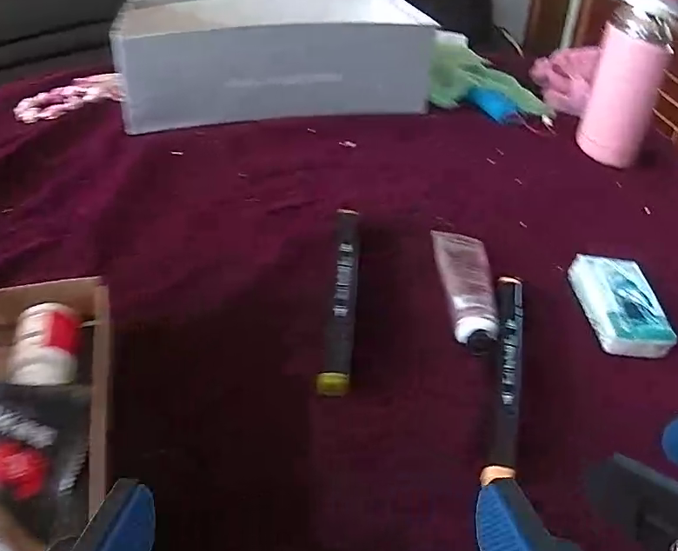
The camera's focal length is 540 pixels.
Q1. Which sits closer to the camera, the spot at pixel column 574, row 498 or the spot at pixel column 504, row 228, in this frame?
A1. the spot at pixel column 574, row 498

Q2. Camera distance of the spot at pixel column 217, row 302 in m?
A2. ~0.304 meters

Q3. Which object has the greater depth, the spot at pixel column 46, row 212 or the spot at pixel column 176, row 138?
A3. the spot at pixel column 176, row 138

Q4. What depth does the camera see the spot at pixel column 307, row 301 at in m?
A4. ~0.310 meters

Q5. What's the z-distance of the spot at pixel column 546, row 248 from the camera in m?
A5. ~0.371 meters

